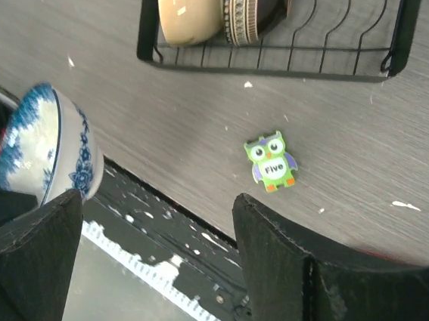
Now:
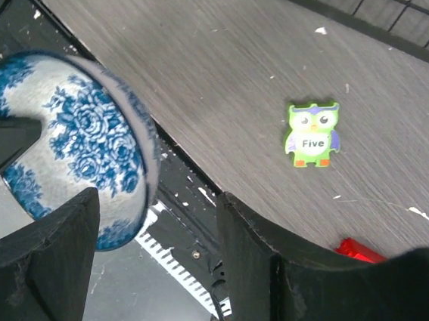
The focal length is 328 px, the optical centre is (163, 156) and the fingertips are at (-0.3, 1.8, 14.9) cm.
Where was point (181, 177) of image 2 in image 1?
[186, 228]
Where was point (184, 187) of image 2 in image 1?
[191, 237]
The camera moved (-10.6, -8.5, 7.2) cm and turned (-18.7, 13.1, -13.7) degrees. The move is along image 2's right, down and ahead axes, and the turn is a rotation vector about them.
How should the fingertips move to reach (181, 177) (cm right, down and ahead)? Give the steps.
In image 1: (186, 228)
Lens distortion: small
With the camera's turn undone = (186, 228) rotated by (18.7, -13.1, 13.7) degrees = (106, 115)
Parallax in x = 106 − 181 = -75 px
Pixels from centre = 106 − 163 = -57 px
Depth = (focal length × move right − pixels from centre × move ahead) / parallax = (328 × (-10.6) − (-57) × 7.2) / (-75) = (-3476.8 − (-410.4)) / (-75) = -3066.4 / (-75) = 40.9 cm
Right of the camera = (x − centre x) × depth / focal length = (181 − 163) × 40.9 / 328 = 2.2 cm
Down from the camera = (y − centre y) × depth / focal length = (177 − 156) × 40.9 / 328 = 2.6 cm
From the fingertips = (right, down, depth) − fingertips = (2.2, 2.6, 40.9) − (-0.3, 1.8, 14.9) = (2.5, 0.8, 26.0) cm
Would closing now pinch that exact spot? no
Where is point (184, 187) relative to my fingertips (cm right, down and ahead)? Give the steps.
In image 1: (191, 237)
Lens distortion: small
With the camera's turn undone = (191, 237) rotated by (18.7, -13.1, 13.7) degrees = (109, 124)
Parallax in x = 109 − 184 = -75 px
Pixels from centre = 109 − 163 = -54 px
Depth = (focal length × move right − pixels from centre × move ahead) / parallax = (328 × (-10.6) − (-54) × 7.2) / (-75) = (-3476.8 − (-388.8)) / (-75) = -3088 / (-75) = 41.2 cm
Right of the camera = (x − centre x) × depth / focal length = (184 − 163) × 41.2 / 328 = 2.6 cm
Down from the camera = (y − centre y) × depth / focal length = (187 − 156) × 41.2 / 328 = 3.9 cm
From the fingertips = (right, down, depth) − fingertips = (2.6, 3.9, 41.2) − (-0.3, 1.8, 14.9) = (2.9, 2.1, 26.3) cm
Would closing now pinch that exact spot? no
